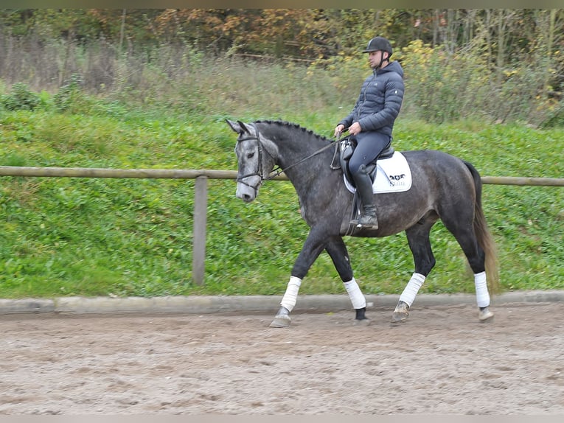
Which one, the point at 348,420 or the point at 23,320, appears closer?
the point at 348,420

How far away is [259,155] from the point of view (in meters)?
7.30

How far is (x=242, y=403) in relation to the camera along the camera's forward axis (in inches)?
192

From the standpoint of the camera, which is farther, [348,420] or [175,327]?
[175,327]

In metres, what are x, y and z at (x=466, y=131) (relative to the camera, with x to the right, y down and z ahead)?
(3.46, -1.50, 13.22)

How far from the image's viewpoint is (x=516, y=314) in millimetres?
8178

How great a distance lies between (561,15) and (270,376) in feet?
44.8

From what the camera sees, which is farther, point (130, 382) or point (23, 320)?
point (23, 320)

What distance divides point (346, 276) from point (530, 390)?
9.08 ft

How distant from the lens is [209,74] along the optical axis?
14.6 metres

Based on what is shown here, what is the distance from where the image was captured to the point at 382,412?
470cm

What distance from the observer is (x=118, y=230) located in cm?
917

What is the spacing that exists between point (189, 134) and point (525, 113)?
7.76 meters

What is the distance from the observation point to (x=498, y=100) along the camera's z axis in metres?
15.0

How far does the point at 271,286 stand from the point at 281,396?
143 inches

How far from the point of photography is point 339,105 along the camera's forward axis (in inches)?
572

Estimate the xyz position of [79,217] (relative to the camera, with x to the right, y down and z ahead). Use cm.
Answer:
(-263, 8, 917)

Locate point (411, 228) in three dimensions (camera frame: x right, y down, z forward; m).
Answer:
(1.50, 0.19, 8.12)

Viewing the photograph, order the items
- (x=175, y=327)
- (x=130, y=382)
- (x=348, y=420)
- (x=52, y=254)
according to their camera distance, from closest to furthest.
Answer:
(x=348, y=420) → (x=130, y=382) → (x=175, y=327) → (x=52, y=254)

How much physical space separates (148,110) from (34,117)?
2.32 metres

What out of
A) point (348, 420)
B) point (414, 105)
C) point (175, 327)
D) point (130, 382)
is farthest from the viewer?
point (414, 105)

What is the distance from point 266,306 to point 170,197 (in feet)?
7.91

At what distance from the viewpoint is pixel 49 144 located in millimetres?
10642
